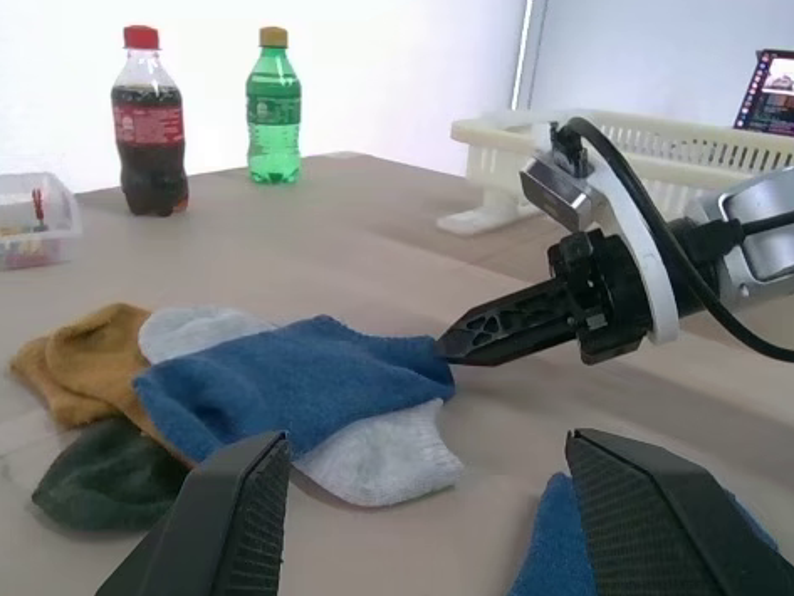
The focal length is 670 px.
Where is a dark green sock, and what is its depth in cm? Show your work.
Pixel: (114, 482)
Opposite edges: (76, 529), (149, 437)
Span in the image = sqrt((149 - 76)^2 + (529 - 437)^2) = 117 px
Physical span: about 4.8 cm
Depth = focal length * physical span / span in the image = 670 * 4.8 / 117 = 27.5 cm
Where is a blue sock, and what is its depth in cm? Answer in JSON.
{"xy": [304, 378], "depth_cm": 31.0}
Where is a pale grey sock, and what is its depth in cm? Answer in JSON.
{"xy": [386, 460], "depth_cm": 28.1}
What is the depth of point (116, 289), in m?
0.47
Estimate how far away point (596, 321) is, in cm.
31.2
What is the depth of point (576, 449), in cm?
10.4
